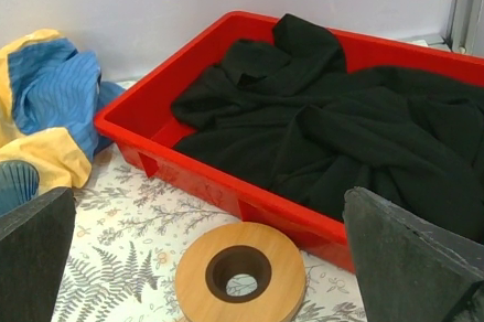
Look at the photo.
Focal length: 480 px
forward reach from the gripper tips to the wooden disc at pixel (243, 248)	5 inches
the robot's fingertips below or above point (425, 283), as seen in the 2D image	above
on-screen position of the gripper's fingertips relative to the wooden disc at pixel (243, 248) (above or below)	above
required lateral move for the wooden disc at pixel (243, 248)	right
